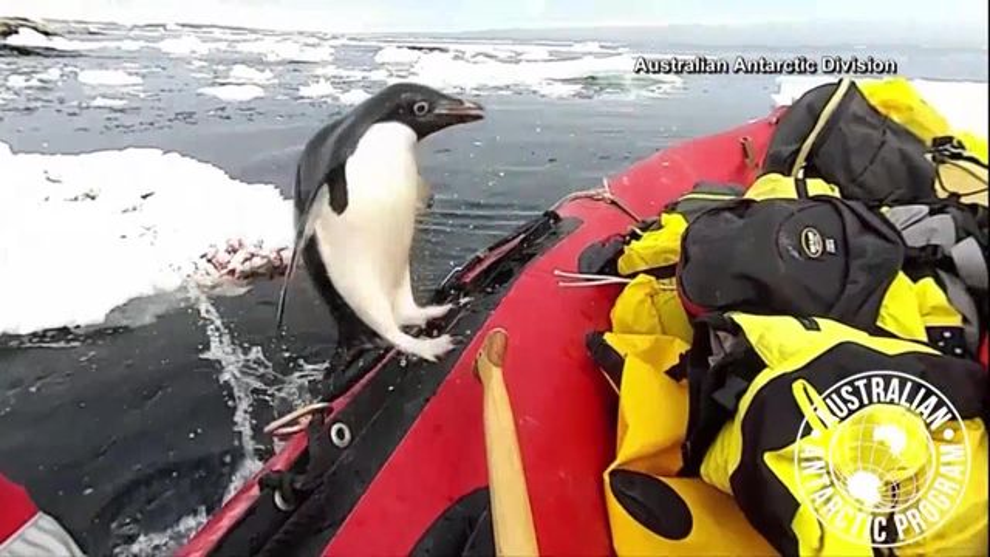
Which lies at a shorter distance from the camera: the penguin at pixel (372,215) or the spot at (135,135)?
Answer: The penguin at pixel (372,215)
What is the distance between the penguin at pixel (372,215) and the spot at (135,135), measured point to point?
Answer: 5.4 ft
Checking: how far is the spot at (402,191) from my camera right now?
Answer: 10.6 ft
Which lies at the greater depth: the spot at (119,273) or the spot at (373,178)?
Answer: The spot at (119,273)
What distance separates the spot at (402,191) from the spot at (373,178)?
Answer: 0.3 ft
